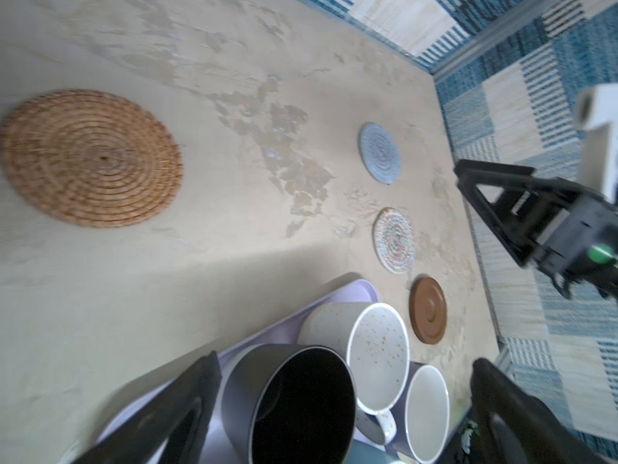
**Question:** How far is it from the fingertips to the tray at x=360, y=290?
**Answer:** 27.9 cm

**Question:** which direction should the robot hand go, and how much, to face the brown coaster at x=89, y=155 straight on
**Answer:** left by 19.9 cm / up by 4.1 cm

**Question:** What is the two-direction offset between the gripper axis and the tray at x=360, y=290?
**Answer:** right by 2.6 cm / down by 15.7 cm

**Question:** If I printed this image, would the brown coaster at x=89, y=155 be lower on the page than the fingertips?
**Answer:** no

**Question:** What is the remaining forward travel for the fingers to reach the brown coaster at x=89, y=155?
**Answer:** 14.7 cm

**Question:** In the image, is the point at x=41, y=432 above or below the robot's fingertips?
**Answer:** below

